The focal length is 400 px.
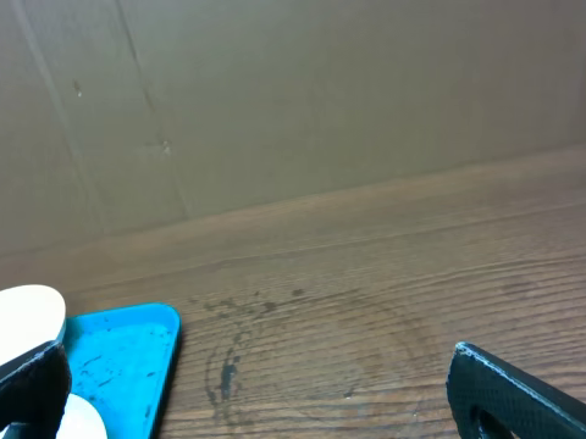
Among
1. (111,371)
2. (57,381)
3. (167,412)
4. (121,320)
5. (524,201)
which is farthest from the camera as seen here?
(524,201)

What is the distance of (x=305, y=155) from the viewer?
1.974 ft

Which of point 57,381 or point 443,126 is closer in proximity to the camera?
point 57,381

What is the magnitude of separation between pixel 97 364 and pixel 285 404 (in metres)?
0.19

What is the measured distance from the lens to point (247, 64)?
0.54 m

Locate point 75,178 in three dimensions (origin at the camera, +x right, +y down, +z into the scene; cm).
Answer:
(-34.6, -6.5, 59.7)

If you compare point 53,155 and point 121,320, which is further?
point 53,155

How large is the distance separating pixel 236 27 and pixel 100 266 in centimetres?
38.0

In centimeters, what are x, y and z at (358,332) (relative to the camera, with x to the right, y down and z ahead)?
(5.6, 9.9, 35.3)

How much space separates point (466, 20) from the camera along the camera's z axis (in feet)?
1.74

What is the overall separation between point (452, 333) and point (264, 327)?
0.16 metres

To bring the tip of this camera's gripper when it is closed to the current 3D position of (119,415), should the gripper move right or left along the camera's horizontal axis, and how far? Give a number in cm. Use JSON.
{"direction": "left", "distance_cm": 13.1}

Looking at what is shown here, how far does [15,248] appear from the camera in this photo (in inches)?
25.37

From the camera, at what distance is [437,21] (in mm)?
530

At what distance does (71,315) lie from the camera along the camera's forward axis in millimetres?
447

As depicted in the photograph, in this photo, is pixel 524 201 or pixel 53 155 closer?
pixel 524 201

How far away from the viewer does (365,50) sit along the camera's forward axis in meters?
0.54

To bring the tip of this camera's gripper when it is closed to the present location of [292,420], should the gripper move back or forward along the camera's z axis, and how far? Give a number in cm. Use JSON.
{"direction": "forward", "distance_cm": 19.0}

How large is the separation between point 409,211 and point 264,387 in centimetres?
30.9

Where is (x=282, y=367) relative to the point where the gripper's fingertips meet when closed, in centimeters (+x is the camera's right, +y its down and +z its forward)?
(0.0, 8.9, 23.6)

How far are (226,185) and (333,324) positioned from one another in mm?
324

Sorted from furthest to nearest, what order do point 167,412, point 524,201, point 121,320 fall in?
point 524,201 → point 121,320 → point 167,412

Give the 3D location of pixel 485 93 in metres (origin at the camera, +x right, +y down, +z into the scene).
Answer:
(0.268, -0.177, 0.578)

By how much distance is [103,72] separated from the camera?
0.53 metres

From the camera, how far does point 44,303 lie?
1.366 ft

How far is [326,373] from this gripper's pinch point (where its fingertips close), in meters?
0.24

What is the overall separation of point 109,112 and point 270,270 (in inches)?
13.27
